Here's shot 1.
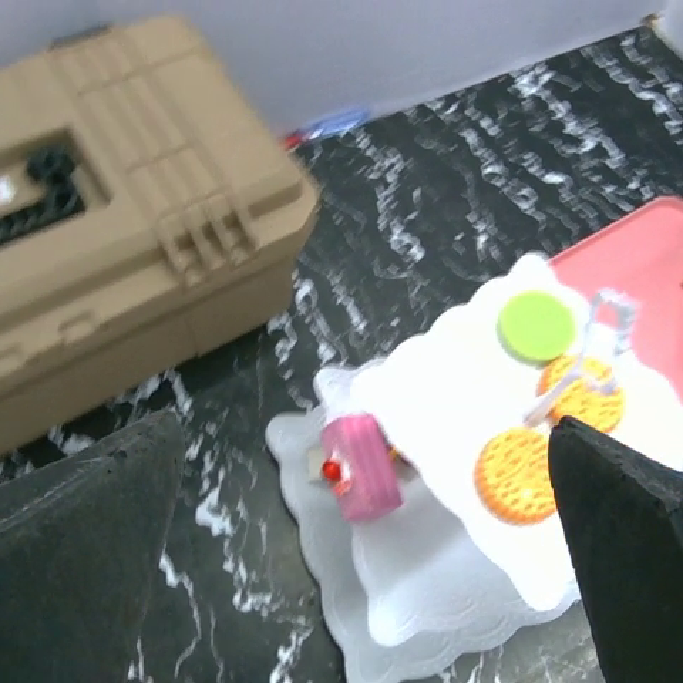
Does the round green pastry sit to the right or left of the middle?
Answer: right
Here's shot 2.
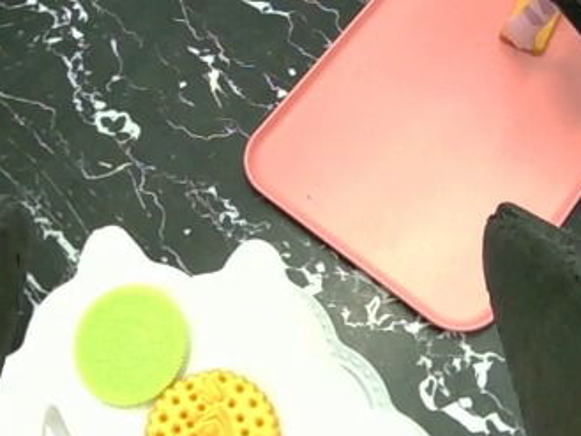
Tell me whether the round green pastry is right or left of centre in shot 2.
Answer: left
